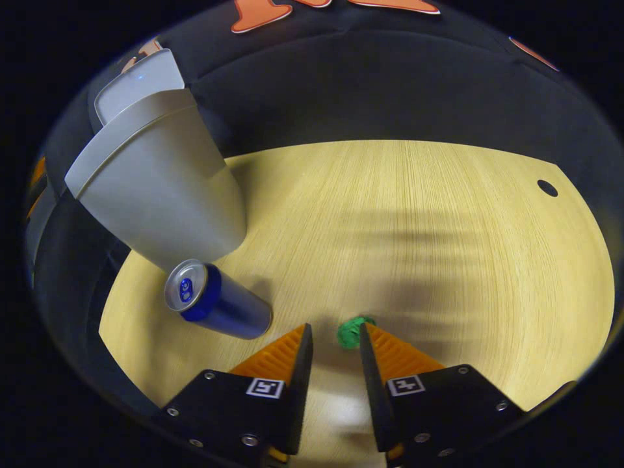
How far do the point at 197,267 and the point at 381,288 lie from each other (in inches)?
7.67

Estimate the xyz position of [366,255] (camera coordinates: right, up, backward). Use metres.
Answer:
(0.069, -0.031, -0.255)

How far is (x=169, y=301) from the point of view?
0.457 ft

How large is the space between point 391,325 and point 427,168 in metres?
0.302

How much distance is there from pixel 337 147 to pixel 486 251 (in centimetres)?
38.1

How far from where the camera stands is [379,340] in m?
0.112

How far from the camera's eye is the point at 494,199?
0.234 m

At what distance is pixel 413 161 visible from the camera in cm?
33.7

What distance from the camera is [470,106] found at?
0.825 ft

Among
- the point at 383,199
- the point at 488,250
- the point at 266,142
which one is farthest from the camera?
the point at 266,142

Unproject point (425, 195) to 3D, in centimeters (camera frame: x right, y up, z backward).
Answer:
(17.3, 6.8, -28.2)

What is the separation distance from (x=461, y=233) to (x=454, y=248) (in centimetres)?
2.9

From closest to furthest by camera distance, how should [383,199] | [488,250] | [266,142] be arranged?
[488,250] < [383,199] < [266,142]

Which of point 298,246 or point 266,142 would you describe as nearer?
point 298,246

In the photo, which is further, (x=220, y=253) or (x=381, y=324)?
(x=220, y=253)

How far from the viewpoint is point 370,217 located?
11.38 inches

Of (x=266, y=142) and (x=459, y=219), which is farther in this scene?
(x=266, y=142)

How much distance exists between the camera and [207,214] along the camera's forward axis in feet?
0.902

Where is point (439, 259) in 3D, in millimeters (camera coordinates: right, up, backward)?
(154, -35, -218)

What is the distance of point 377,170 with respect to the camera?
0.348 metres

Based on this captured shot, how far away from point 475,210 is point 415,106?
0.265 metres

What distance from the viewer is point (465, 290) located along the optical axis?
185 millimetres

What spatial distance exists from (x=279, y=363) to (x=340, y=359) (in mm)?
127
